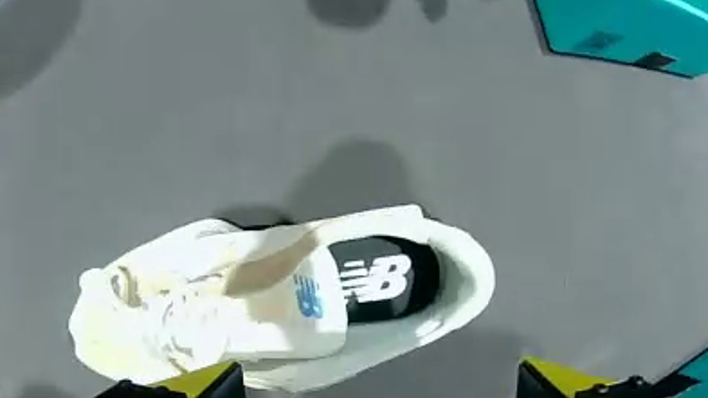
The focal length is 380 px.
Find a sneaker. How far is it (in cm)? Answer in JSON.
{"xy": [285, 303], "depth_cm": 19.7}
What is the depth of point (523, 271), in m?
0.320
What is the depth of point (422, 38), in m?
0.304
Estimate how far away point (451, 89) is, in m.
0.308
